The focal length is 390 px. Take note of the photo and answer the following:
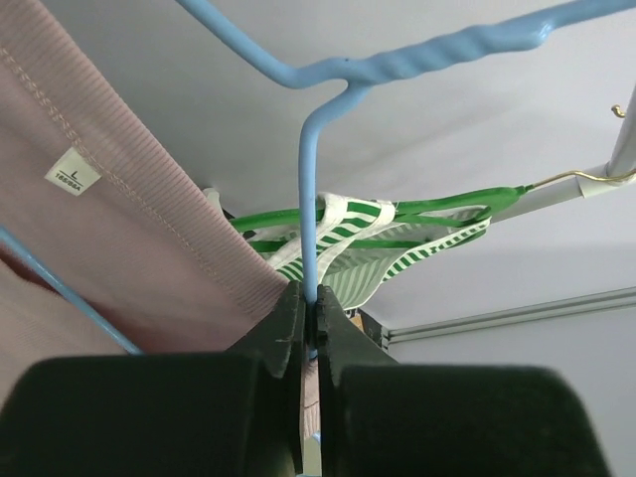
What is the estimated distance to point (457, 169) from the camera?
57.7cm

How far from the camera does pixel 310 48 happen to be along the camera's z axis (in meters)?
0.445

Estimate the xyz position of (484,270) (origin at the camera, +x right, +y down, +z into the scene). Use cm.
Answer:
(34.1, 5.9, 79.8)

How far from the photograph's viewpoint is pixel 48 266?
6.60 inches

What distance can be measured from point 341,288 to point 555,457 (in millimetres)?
333

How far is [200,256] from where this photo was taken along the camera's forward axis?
0.142 m

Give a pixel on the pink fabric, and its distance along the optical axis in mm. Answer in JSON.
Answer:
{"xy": [130, 249], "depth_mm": 150}

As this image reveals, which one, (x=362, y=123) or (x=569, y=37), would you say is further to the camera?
(x=362, y=123)

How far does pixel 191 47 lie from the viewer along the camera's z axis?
45.8 centimetres

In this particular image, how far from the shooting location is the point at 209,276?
14.8cm

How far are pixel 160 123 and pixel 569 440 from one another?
0.617 m

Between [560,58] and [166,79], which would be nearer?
[560,58]

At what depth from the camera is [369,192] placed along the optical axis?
25.06 inches

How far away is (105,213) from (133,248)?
1.7 cm

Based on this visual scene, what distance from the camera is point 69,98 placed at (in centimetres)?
11.5

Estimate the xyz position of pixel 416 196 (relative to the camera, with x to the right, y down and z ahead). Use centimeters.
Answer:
(16.0, -7.5, 63.5)

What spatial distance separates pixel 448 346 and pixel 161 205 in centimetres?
99.8

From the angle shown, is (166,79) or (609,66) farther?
(166,79)
